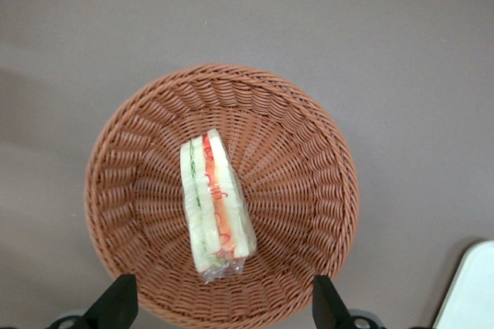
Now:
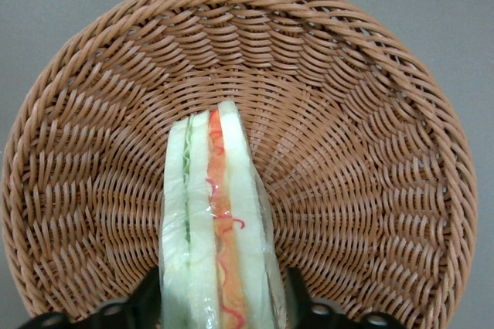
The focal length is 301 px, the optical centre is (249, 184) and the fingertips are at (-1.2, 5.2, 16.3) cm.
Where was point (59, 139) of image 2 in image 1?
[115, 161]
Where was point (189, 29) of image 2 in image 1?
[187, 92]
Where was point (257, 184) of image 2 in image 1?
[233, 174]
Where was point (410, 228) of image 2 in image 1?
[328, 193]
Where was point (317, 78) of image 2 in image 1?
[264, 110]
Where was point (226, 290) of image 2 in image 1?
[221, 225]
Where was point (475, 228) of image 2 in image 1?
[356, 188]
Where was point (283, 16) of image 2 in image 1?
[238, 82]
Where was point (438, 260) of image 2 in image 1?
[342, 208]
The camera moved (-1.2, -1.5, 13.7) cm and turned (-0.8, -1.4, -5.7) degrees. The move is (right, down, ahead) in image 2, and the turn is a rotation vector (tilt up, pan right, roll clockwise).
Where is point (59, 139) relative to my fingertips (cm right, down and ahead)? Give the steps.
Same point in image 1: (115, 161)
Lens distortion: small
Without the rotation = (115, 161) rotated by (0.8, 1.4, 5.7) degrees = (127, 144)
Parallax in x = 127 − 59 = 68 px
Pixels from centre = 127 − 249 = -122 px
Depth = (focal length × move right − pixels from centre × move ahead) / parallax = (301 × (-1.2) − (-122) × 13.7) / 68 = (-361.2 − (-1671.4)) / 68 = 1310.2 / 68 = 19.3 cm
Right of the camera = (x − centre x) × depth / focal length = (59 − 249) × 19.3 / 301 = -12.2 cm
Down from the camera = (y − centre y) × depth / focal length = (139 − 184) × 19.3 / 301 = -2.9 cm
Offset = (right, down, depth) − fingertips = (-12.2, -2.9, 19.3) − (-1.2, 5.2, 16.3) = (-11.0, -8.1, 3.0) cm
Between the fingers? no
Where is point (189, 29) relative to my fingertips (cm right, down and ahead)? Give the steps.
Same point in image 1: (187, 92)
Lens distortion: small
Without the rotation = (187, 92) rotated by (0.8, 1.4, 5.7) degrees = (204, 82)
Parallax in y = 82 − 29 = 53 px
Pixels from centre = 82 − 184 = -102 px
Depth = (focal length × move down − pixels from centre × move ahead) / parallax = (301 × (-1.5) − (-102) × 13.7) / 53 = (-451.5 − (-1397.4)) / 53 = 945.9 / 53 = 17.8 cm
Right of the camera = (x − centre x) × depth / focal length = (189 − 249) × 17.8 / 301 = -3.5 cm
Down from the camera = (y − centre y) × depth / focal length = (29 − 184) × 17.8 / 301 = -9.2 cm
Offset = (right, down, depth) − fingertips = (-3.5, -9.2, 17.8) − (-1.2, 5.2, 16.3) = (-2.3, -14.4, 1.5) cm
Between the fingers? no
